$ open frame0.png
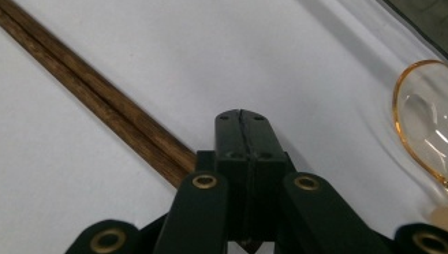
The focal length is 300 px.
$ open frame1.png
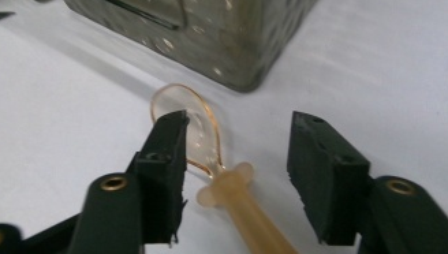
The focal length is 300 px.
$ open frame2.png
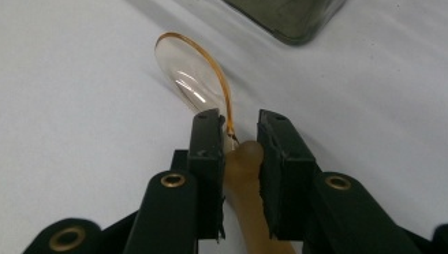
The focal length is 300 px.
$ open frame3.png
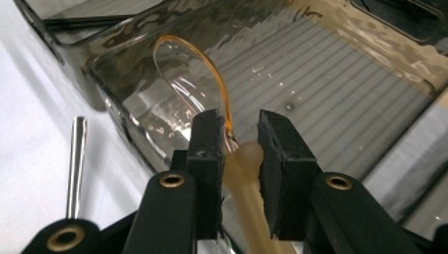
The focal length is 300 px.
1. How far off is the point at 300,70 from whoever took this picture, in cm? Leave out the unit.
28.7
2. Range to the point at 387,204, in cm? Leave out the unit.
22.1
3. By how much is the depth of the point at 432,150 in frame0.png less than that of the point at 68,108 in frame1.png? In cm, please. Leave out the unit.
4.6
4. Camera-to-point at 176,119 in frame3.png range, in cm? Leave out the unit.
24.7
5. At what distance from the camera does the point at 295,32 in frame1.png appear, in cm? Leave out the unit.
17.2
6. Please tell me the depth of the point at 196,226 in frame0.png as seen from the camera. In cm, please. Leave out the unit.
5.6
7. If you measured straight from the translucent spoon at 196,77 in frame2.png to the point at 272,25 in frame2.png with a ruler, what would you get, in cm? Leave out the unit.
4.0
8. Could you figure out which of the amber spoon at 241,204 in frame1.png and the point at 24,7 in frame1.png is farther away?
point at 24,7 in frame1.png
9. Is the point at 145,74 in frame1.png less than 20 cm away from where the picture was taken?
Yes
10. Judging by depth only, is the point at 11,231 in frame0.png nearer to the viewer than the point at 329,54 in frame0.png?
Yes
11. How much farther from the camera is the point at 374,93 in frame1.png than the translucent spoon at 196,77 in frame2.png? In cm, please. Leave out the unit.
2.7
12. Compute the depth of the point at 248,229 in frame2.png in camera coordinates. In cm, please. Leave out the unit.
8.2
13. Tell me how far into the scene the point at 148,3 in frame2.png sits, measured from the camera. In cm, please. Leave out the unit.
13.7
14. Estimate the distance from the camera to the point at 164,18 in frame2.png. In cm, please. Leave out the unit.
13.4
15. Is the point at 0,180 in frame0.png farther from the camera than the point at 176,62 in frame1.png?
No
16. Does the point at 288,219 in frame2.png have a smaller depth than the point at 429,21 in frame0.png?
Yes
